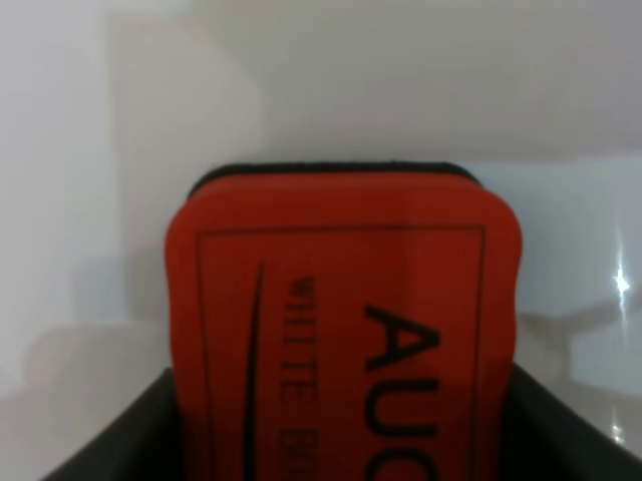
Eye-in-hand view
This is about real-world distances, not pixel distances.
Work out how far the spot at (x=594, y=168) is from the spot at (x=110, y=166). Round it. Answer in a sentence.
The actual distance between the spot at (x=594, y=168) and the spot at (x=110, y=166) is close to 9 cm.
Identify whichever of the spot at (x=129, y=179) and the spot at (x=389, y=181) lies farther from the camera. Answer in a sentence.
Ranking the spot at (x=129, y=179) and the spot at (x=389, y=181) by depth, the farther comes out as the spot at (x=129, y=179).
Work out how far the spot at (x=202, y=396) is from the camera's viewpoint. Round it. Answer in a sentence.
Along the camera's viewing axis, the spot at (x=202, y=396) is 9 cm out.
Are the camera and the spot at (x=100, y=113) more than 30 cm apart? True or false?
False
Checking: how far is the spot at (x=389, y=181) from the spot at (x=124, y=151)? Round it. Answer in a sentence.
The vector from the spot at (x=389, y=181) to the spot at (x=124, y=151) has a length of 5 cm.
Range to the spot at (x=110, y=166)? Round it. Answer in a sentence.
The depth of the spot at (x=110, y=166) is 12 cm.
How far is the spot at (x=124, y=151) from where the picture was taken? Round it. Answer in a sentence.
The spot at (x=124, y=151) is at a depth of 12 cm.
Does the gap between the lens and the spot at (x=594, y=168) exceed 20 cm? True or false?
False
